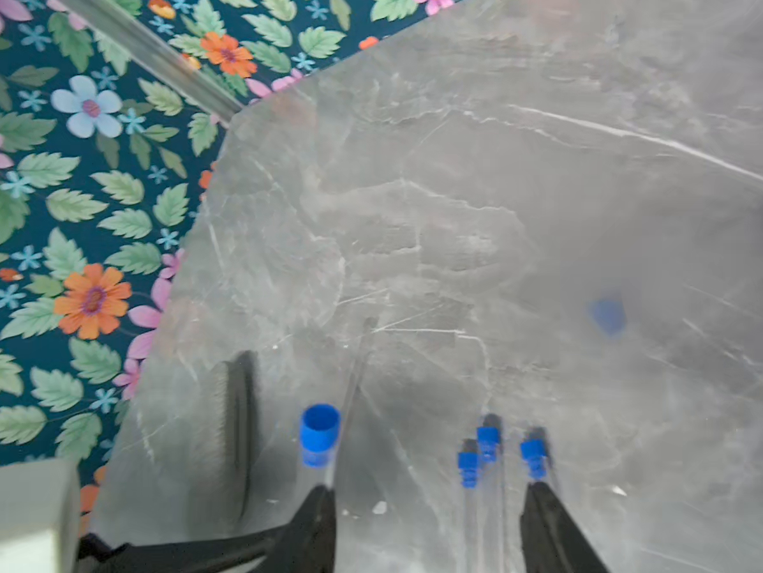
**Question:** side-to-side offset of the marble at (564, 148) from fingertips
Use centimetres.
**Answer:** Right by 12.2 centimetres

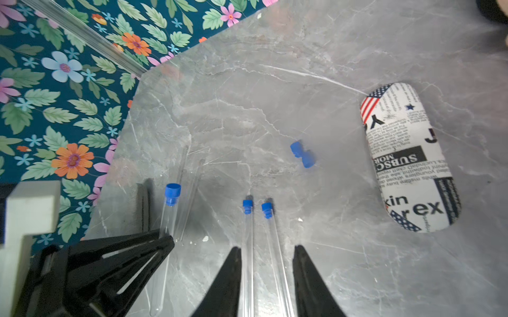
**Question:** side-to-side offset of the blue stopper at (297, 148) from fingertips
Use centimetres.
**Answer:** Right by 5.2 centimetres

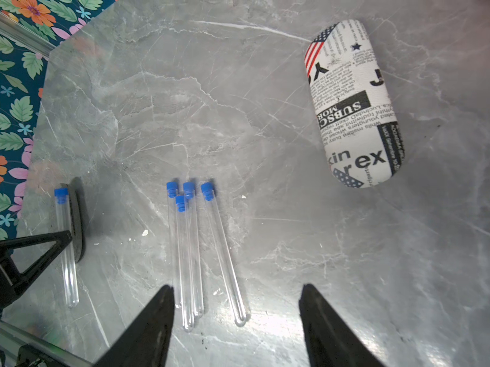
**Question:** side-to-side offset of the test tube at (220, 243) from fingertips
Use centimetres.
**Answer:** Left by 1.4 centimetres

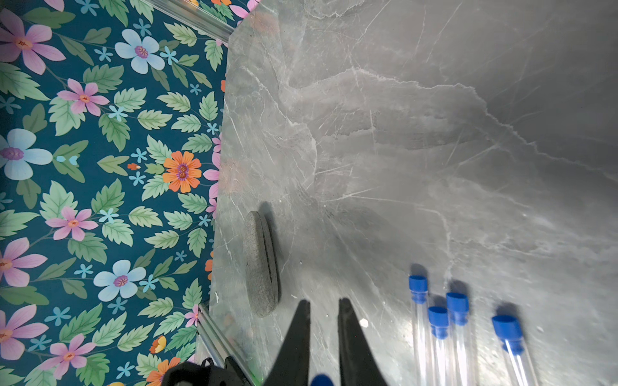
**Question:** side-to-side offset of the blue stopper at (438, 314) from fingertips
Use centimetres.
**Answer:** Right by 10.0 centimetres

